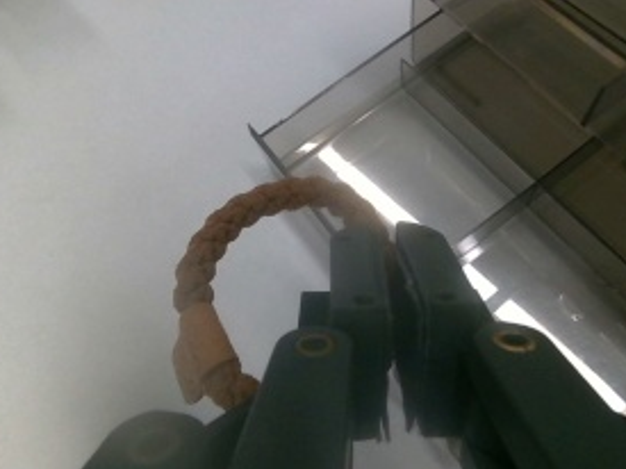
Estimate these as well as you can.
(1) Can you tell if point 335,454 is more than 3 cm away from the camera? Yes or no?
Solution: Yes
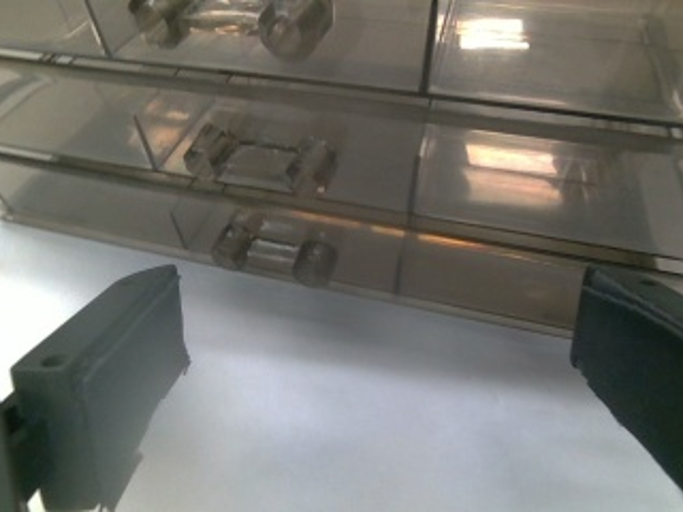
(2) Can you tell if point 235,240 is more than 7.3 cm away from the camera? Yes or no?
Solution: Yes
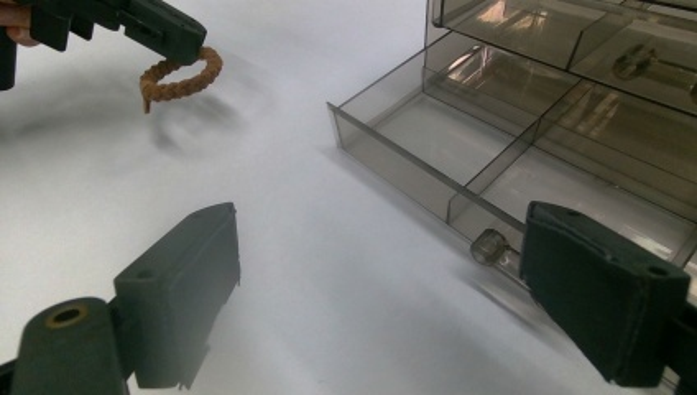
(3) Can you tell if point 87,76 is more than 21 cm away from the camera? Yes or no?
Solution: Yes
